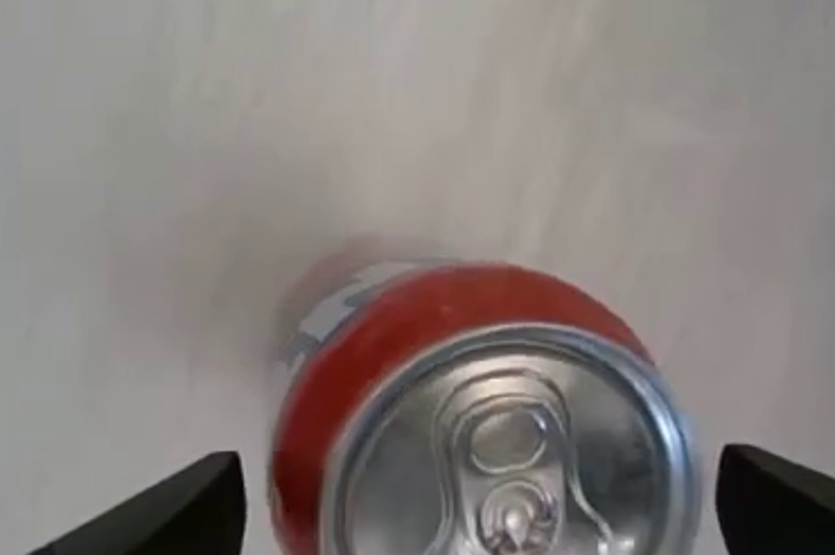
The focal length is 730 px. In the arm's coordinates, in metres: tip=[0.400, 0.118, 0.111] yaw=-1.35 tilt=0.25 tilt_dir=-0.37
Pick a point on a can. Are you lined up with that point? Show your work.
Can: at (486, 472)
Spot straight below the gripper: (486, 493)
Offset right in the image ~ -0.002 m
Offset up in the image ~ 0.006 m
Image right, in the arm's axes = (cos(yaw), sin(yaw)) = (cos(-1.35), sin(-1.35)) = (0.219, -0.976)
Image up, in the arm's axes = (-sin(yaw), cos(yaw)) = (0.976, 0.219)
Move = offset right * image right + offset up * image up = -0.002 * (0.219, -0.976) + 0.006 * (0.976, 0.219) = (0.005, 0.003) m
New position = tip + move = (0.400, 0.118) + (0.005, 0.003) = (0.405, 0.121) m
Length of the move = sqrt(0.005**2 + 0.003**2) = 0.006 m
Lined up (within 0.02 m)? 0.006 < 0.02, so yes
